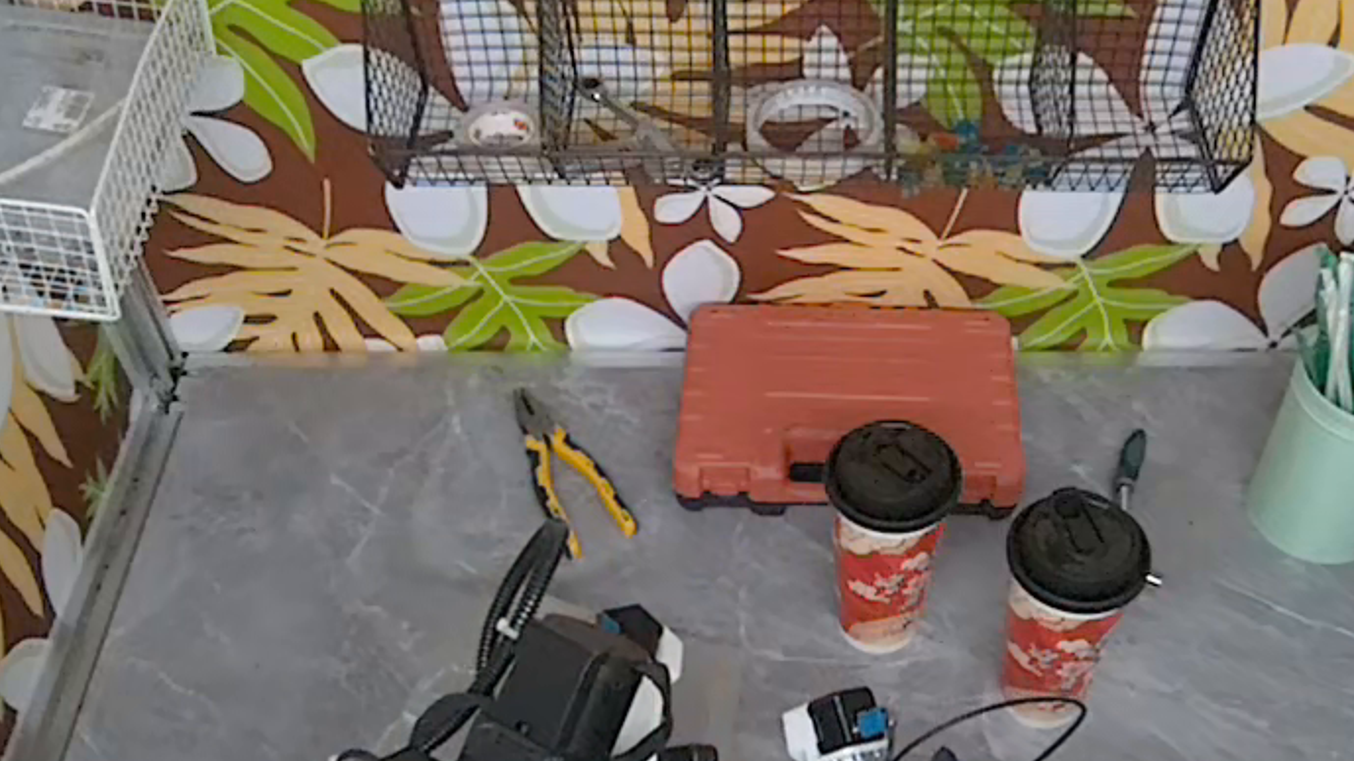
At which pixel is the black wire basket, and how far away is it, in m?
(559, 22), 0.982 m
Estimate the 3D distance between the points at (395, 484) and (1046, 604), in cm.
55.2
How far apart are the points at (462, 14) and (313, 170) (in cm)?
21.2
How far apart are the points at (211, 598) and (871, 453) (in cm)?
52.5
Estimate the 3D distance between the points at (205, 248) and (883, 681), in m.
0.657
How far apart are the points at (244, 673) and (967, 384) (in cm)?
59.4
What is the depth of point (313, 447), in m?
1.173
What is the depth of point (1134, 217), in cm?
115.3
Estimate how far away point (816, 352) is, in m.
1.186
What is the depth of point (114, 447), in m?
1.231
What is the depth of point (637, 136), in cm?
97.5
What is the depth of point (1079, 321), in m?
1.248
